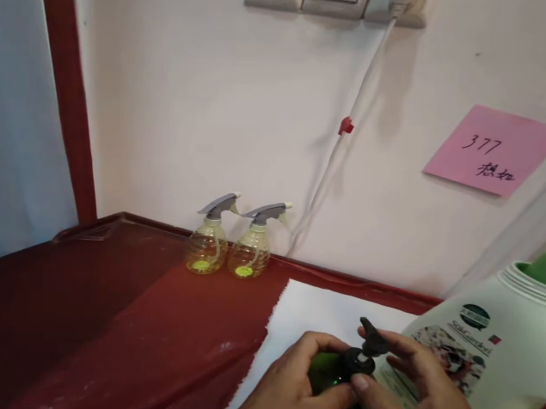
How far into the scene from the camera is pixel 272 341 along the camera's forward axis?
1.186 feet

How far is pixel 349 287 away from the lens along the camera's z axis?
1.719 ft

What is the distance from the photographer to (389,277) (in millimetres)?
545

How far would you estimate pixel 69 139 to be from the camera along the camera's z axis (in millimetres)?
595

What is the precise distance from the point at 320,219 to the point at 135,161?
1.374 feet

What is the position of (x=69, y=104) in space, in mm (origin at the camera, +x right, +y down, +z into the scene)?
(-399, -258, 561)

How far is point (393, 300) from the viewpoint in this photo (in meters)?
0.512

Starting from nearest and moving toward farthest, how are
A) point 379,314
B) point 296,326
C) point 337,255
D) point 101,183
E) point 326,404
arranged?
point 326,404, point 296,326, point 379,314, point 337,255, point 101,183

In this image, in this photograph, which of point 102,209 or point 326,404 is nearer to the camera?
point 326,404

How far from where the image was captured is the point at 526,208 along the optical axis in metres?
0.428

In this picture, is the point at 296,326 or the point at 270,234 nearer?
the point at 296,326

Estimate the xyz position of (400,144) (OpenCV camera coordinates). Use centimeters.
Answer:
(20.8, -12.7, 44.0)

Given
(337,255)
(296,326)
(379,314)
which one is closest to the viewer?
(296,326)

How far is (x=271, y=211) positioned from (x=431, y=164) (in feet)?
0.919

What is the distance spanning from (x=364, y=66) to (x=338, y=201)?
0.274 m

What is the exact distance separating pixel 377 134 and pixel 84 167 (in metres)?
0.616

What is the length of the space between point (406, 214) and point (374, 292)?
21.9cm

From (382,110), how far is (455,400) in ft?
1.475

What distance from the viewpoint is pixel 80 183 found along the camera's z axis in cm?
63.8

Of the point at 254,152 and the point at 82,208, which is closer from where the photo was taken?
the point at 254,152

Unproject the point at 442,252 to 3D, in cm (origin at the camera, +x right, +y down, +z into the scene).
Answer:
(31.9, 12.0, 49.1)

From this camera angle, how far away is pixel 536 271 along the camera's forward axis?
219 mm

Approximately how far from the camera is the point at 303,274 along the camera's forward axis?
21.10 inches
